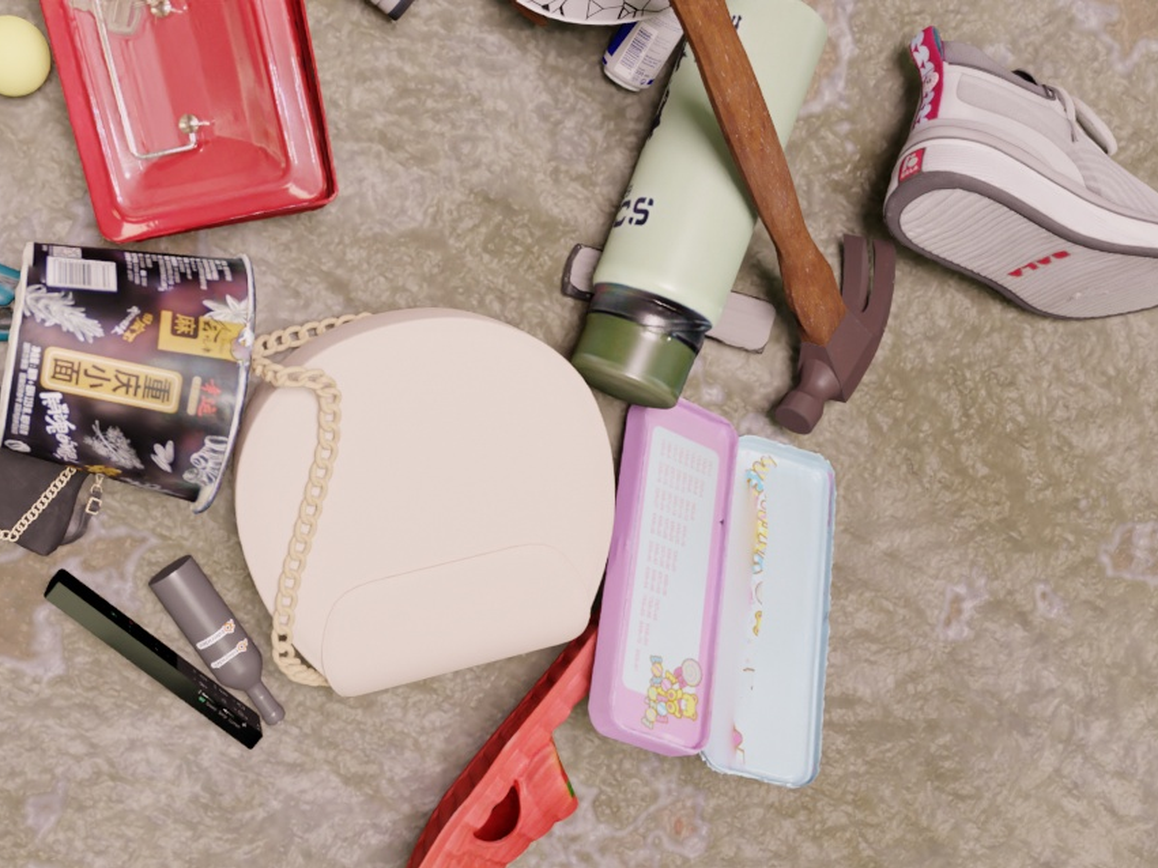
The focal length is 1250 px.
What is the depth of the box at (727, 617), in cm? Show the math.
Endpoints: (715, 413), (676, 755)
Actual size ≈ 20.3 cm
Size in the image = √((715 - 676)² + (755 - 413)²) = 344 px
Distance = focal length × actual size / size in the image = 1250 × 20.3 / 344 = 73.8 cm
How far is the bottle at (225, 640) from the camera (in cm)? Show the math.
Endpoints: (167, 566), (278, 723)
Actual size ≈ 11.3 cm
Size in the image = √((278 - 167)² + (723 - 566)²) = 192 px
Distance = focal length × actual size / size in the image = 1250 × 11.3 / 192 = 73.6 cm
